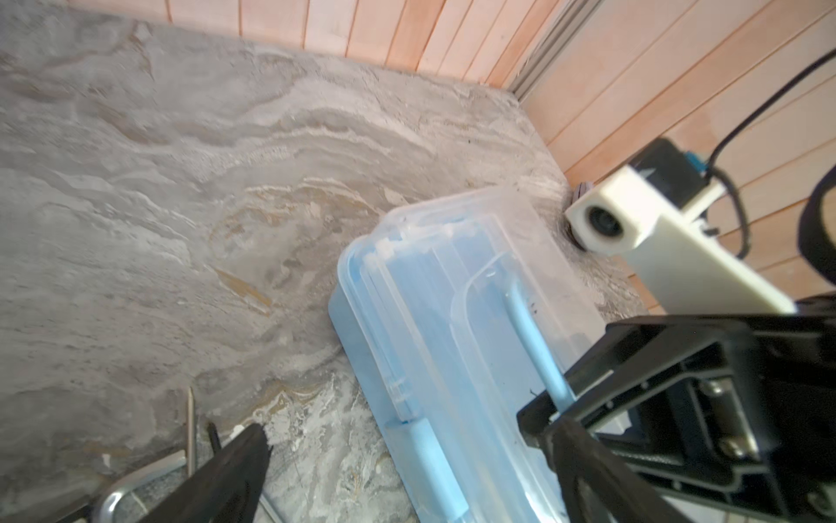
Q: If the image is given a quarter turn counterclockwise, would the blue latch at pixel x=425, y=452 end up below or above the silver hex key at pixel x=135, y=480?
A: Above
Q: Does hugging the left side of the frame give more or less clearance from the silver hex key at pixel x=135, y=480 than hugging the right side?
A: Less
